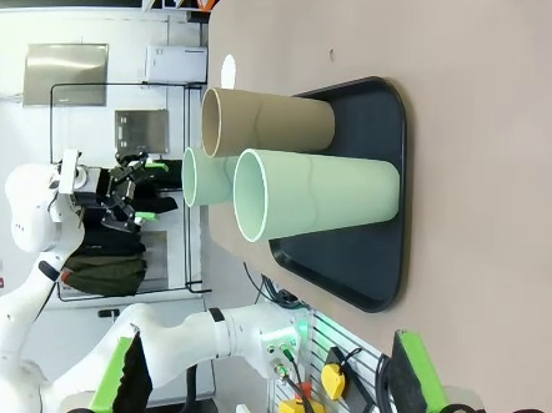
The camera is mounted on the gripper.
Q1. The pale mint green cup at 286,192 wider than 0.15 m? (Y/N)
A1. N

Q2. Determine if the brown cup at 242,120 sits right or left of the tray at 356,263 in the picture.
A2. left

Q3. Regarding the picture, is the tray at 356,263 down or up from the pale mint green cup at 286,192?
A3. down

Q4. Direction in the image for moving the brown cup at 242,120 to the tray at 356,263? Answer up or down.
A4. down

